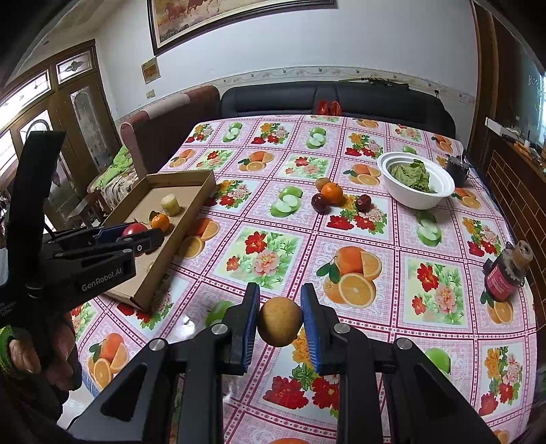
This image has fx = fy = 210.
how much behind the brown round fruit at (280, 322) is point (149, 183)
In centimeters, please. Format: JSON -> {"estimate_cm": 34.0}
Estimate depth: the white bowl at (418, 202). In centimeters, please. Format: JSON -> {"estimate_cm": 27.5}
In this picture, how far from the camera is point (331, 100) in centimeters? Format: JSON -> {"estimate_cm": 118.7}
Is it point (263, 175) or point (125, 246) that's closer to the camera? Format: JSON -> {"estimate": "point (125, 246)"}
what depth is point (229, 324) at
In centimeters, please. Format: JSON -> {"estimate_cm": 8.0}
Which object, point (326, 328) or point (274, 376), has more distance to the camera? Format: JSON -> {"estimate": "point (274, 376)"}
